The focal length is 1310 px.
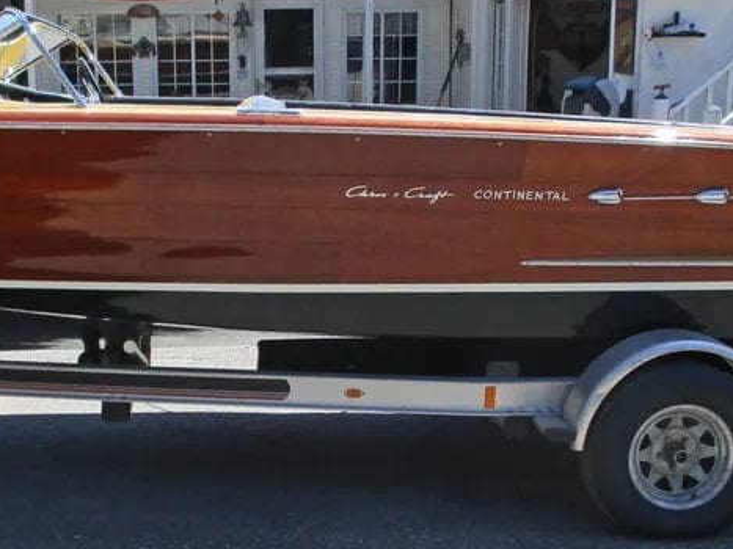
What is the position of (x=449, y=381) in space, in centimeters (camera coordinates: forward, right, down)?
(516, 33, 42)

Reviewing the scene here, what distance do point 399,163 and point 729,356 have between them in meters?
1.45

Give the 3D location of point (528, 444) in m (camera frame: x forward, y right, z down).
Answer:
(6.49, 0.80, 0.85)

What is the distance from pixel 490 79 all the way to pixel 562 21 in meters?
1.18

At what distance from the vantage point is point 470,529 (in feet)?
17.1

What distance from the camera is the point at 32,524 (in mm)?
5086

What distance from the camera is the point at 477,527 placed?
5.24 metres

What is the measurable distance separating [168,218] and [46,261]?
516 millimetres

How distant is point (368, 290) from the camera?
16.7 ft

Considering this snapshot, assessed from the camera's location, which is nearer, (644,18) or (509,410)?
(509,410)

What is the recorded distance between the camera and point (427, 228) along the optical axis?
4.98 meters

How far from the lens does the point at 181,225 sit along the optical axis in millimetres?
4893

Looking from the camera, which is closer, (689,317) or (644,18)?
(689,317)

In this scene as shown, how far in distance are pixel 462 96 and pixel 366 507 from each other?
11737mm

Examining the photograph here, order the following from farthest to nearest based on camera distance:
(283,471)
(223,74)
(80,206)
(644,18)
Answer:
(223,74)
(644,18)
(283,471)
(80,206)

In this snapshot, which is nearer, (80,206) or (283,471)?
(80,206)

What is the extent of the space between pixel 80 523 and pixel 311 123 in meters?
1.84

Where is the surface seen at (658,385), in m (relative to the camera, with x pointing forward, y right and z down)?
(5.04, 1.11, 0.42)

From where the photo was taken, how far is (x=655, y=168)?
5001mm

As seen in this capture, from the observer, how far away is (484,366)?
5.43m

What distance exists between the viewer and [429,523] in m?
5.27

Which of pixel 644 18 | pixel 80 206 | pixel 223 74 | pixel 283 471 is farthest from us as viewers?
pixel 223 74

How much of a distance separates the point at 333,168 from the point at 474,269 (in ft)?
2.25
